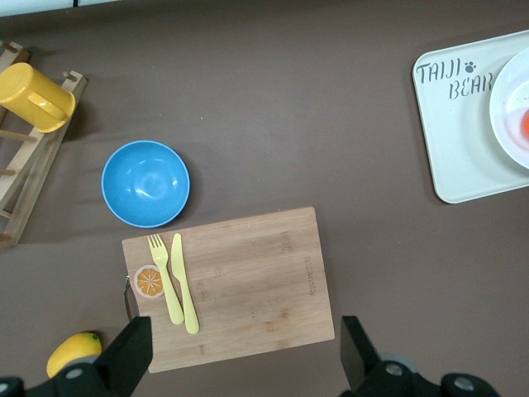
[INFO] the plate at (145, 184) offset left or right of the jaws: 19.2 cm to the left
[INFO] the orange at (147, 279) offset left or right of the jaws: 19.1 cm to the left
[INFO] fingertip distance (the wooden cutting board at (256, 272)): 38.6 cm
[INFO] vertical error from the gripper axis to the plate at (145, 184), wrist view: 6.0 cm up
